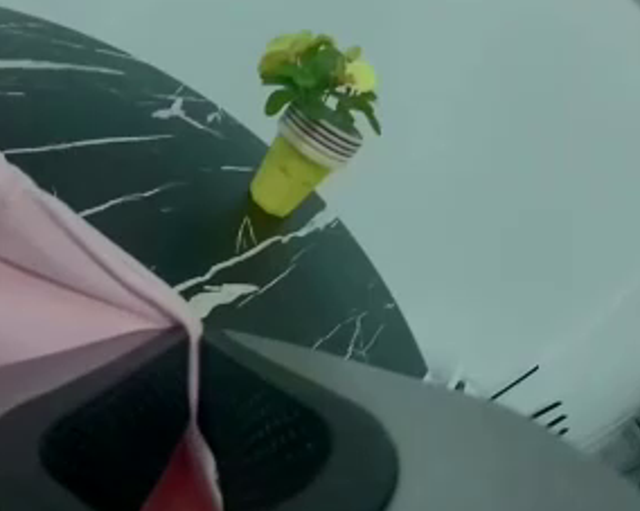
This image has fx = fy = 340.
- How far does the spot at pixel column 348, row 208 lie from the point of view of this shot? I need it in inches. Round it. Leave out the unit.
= 31
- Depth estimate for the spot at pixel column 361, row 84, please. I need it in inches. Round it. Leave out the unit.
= 10
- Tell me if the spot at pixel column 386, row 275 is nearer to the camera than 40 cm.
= No
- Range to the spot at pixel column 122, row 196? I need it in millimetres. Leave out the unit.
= 213
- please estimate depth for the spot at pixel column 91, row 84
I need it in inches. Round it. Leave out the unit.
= 11
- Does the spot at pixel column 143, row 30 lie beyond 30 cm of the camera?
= Yes
